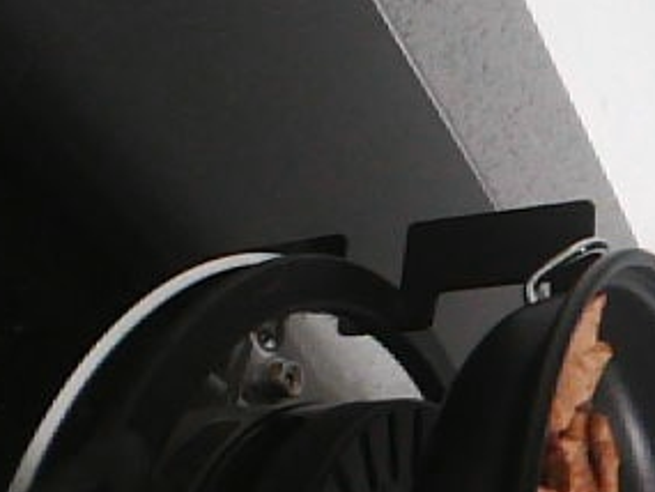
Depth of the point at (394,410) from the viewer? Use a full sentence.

The camera sees the point at (394,410) at a depth of 220 mm.

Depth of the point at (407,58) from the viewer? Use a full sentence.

The camera sees the point at (407,58) at a depth of 342 mm.

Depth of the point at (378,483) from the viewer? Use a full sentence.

The camera sees the point at (378,483) at a depth of 205 mm.

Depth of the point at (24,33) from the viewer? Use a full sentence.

The camera sees the point at (24,33) at a depth of 217 mm.

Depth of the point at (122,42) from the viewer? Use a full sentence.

The camera sees the point at (122,42) at a depth of 239 mm.

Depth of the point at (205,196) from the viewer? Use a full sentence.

The camera sees the point at (205,196) at a depth of 255 mm.

